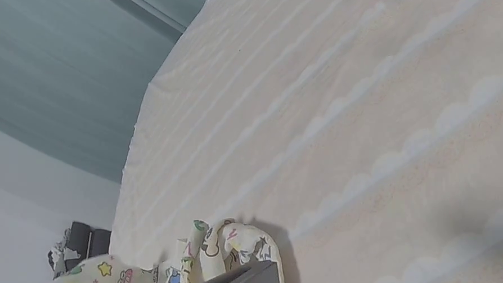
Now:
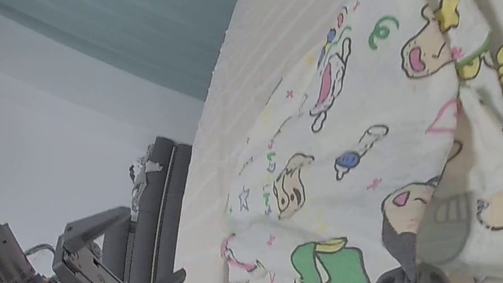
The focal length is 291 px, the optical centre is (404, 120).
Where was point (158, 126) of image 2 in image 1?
[73, 210]
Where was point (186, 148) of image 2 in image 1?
[102, 235]
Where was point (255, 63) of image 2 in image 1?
[155, 194]
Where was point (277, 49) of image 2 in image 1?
[170, 194]
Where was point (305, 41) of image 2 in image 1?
[187, 202]
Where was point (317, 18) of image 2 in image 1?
[195, 183]
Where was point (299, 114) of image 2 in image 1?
out of view
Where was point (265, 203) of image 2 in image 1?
out of view
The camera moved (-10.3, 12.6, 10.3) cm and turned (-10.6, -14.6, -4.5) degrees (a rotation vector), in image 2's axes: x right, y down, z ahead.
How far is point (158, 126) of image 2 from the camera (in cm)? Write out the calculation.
Same point in image 1: (73, 210)
Lens distortion: too large to triangulate
Depth ~ 185.9 cm
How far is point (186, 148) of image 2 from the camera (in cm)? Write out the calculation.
Same point in image 1: (102, 235)
Lens distortion: too large to triangulate
Depth ~ 199.7 cm
